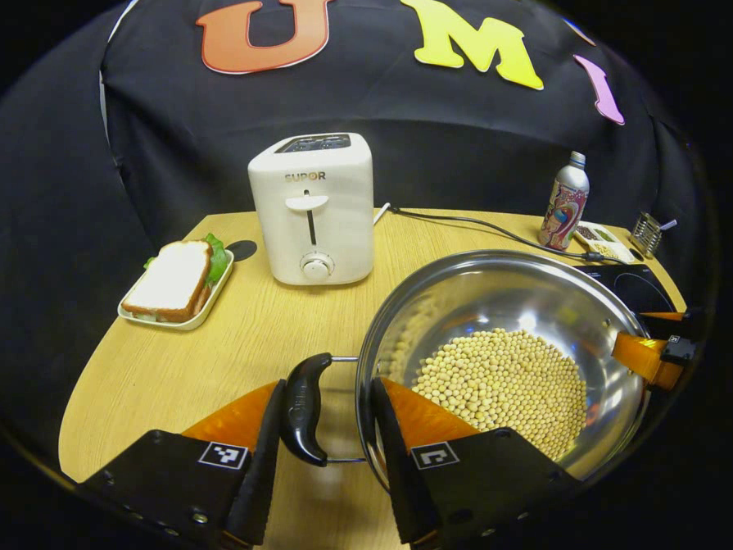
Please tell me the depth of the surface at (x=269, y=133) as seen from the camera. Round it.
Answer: 42 cm
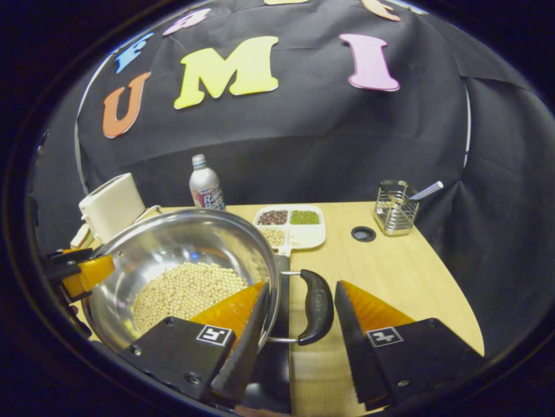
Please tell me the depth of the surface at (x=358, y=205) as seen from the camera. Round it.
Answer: 47 cm
